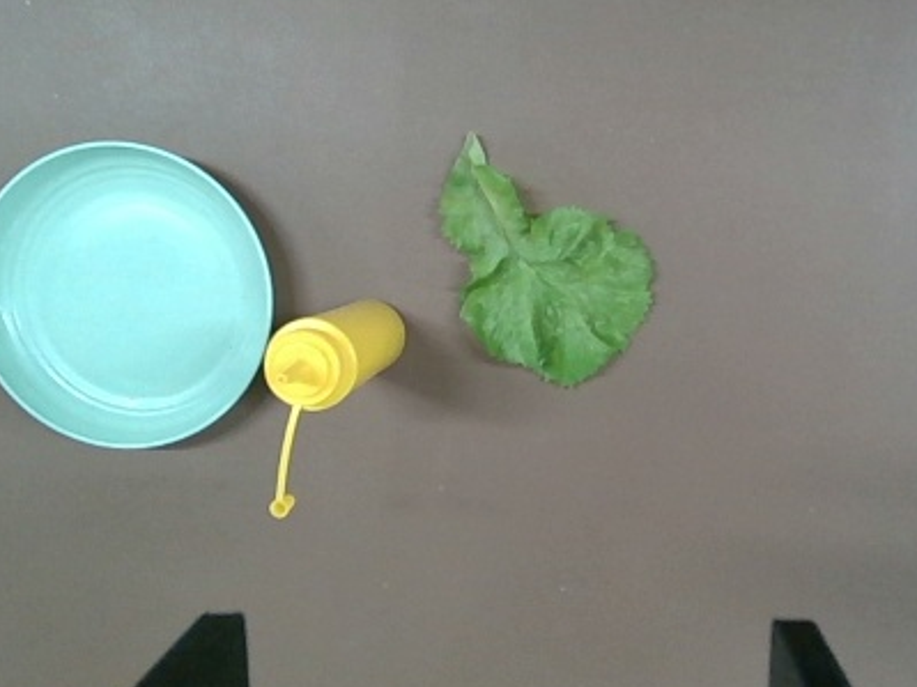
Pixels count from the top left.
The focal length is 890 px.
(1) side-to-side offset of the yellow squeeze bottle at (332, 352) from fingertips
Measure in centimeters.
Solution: left 10.7
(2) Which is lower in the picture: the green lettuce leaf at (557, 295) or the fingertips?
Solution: the fingertips
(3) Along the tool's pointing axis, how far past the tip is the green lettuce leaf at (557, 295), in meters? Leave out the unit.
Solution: 0.415
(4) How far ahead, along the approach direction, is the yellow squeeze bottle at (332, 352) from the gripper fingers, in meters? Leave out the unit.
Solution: 0.281
